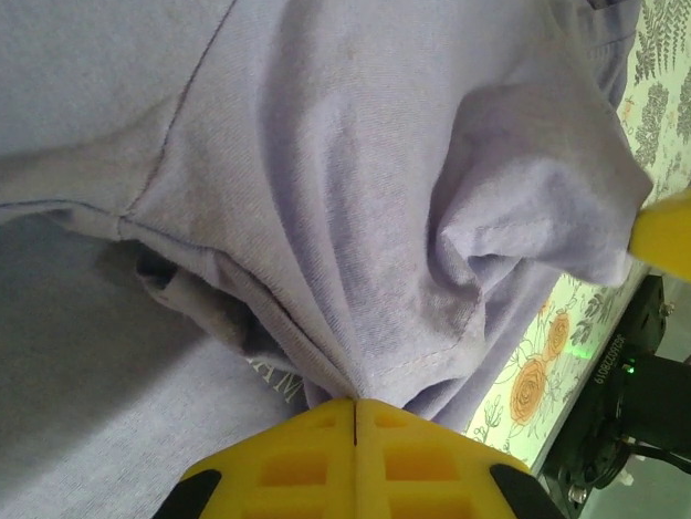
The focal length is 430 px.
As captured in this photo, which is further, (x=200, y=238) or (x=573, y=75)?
(x=573, y=75)

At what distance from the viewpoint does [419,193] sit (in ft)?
0.43

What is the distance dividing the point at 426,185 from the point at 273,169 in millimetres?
56

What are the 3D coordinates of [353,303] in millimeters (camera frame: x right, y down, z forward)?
(2, 11, 108)

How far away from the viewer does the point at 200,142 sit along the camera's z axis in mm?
89

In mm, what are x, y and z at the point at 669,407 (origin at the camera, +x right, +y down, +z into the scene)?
(212, 97, 278)

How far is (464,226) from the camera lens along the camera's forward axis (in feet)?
0.46

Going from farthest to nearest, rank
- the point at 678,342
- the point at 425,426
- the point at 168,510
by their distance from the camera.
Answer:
1. the point at 678,342
2. the point at 425,426
3. the point at 168,510

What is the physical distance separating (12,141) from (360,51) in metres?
0.08

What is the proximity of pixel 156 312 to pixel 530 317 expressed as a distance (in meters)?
0.17

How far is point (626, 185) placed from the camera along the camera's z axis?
150 mm

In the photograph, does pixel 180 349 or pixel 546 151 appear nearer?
pixel 180 349

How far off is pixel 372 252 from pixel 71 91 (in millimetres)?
73

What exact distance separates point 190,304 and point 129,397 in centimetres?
3.0

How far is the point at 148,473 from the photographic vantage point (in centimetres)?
10.7

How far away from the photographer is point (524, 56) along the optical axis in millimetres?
167

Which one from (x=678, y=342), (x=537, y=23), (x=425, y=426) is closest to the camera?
(x=425, y=426)

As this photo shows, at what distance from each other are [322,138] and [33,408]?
0.282 ft

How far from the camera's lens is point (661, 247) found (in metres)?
0.14

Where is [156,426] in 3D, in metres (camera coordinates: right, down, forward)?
(-0.047, 0.042, 0.107)

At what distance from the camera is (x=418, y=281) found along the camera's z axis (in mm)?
123

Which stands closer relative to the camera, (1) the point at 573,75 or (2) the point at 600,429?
(1) the point at 573,75

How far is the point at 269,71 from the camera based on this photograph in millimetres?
98
